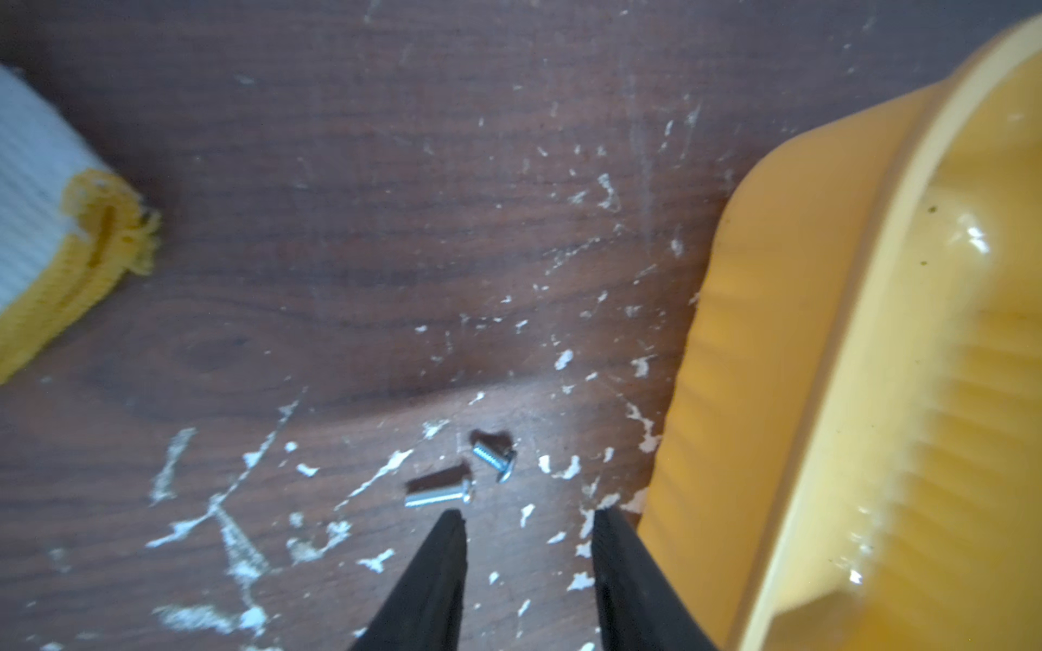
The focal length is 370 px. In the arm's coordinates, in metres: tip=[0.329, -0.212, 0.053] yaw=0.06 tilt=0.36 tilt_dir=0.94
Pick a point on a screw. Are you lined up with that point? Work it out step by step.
Screw: at (461, 491)
Going straight down, the gripper lands at: (501, 452)
Offset right in the picture ≈ -0.015 m
Offset up in the picture ≈ -0.014 m
Picture right, in the arm's axes = (cos(yaw), sin(yaw)) = (cos(0.06), sin(0.06)) = (0.998, 0.060)
Picture up, in the arm's axes = (-sin(yaw), cos(yaw)) = (-0.060, 0.998)
Move = offset right × picture right + offset up × picture up = -0.015 × (0.998, 0.060) + (-0.014) × (-0.060, 0.998) = (-0.014, -0.015) m
New position = tip + move = (0.329, -0.212) + (-0.014, -0.015) = (0.315, -0.227) m
Distance to move = √((-0.014)² + (-0.015)²) = 0.021 m
Lined up (within 0.02 m)? 0.021 ≥ 0.02, so no
